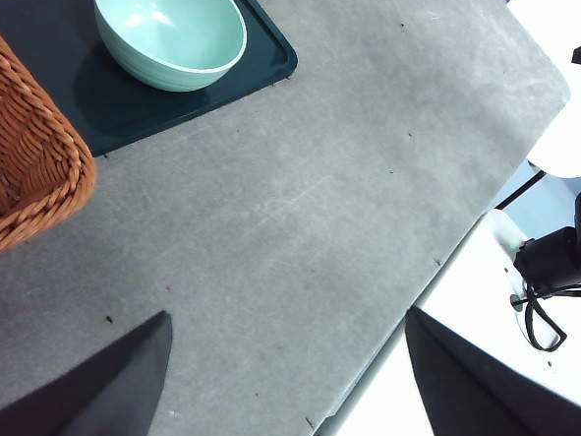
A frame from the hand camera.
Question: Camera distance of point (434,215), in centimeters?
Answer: 49.5 cm from the camera.

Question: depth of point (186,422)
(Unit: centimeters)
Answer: Around 28.9 cm.

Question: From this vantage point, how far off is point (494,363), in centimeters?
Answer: Roughly 9.0 cm from the viewpoint.

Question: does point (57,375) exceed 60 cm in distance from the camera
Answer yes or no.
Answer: No.

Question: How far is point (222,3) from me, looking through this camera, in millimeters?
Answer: Somewhere near 391 mm.

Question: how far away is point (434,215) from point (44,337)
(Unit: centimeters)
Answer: Looks like 38.8 cm.

